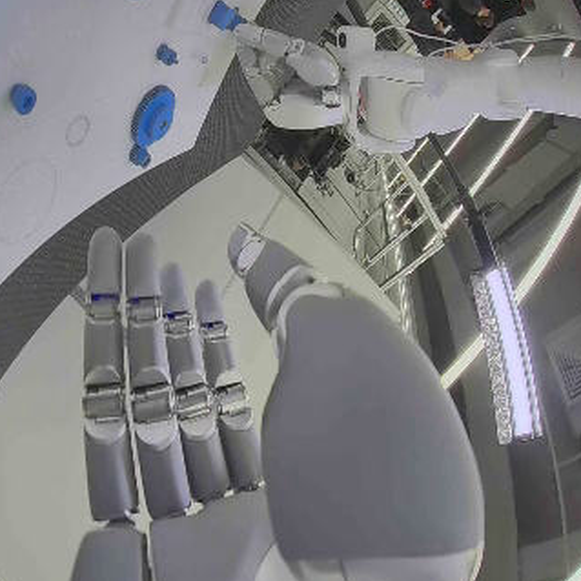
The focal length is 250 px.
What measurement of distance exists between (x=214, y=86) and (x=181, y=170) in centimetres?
15.2

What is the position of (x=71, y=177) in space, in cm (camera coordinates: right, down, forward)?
(-20.1, -9.6, 17.0)

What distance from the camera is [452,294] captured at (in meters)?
2.381

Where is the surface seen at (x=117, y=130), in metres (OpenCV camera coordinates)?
(-0.171, -0.139, 0.198)

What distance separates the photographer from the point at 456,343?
2030mm

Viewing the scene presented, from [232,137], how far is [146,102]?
0.396 m

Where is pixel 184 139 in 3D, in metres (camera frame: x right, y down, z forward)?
(-0.164, -0.200, 0.351)

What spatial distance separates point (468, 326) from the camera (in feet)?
6.566

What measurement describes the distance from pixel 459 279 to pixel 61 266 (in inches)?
120.90

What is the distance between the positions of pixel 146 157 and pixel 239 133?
41.7 centimetres

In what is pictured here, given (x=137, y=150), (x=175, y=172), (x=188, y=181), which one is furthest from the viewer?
(x=188, y=181)

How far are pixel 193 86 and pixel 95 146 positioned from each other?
15.1 centimetres

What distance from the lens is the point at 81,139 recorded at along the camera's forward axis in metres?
0.157

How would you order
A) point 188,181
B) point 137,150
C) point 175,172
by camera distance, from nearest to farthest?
point 137,150
point 175,172
point 188,181

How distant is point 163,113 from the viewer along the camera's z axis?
0.747 ft

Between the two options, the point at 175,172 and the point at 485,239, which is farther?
the point at 485,239

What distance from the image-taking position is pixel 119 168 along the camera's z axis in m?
0.237

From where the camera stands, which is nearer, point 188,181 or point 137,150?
point 137,150

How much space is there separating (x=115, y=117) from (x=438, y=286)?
10.077ft

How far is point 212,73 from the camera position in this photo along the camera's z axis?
0.291m

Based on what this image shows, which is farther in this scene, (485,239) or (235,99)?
(485,239)

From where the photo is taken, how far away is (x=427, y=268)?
9.558 ft

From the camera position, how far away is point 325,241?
128.8cm
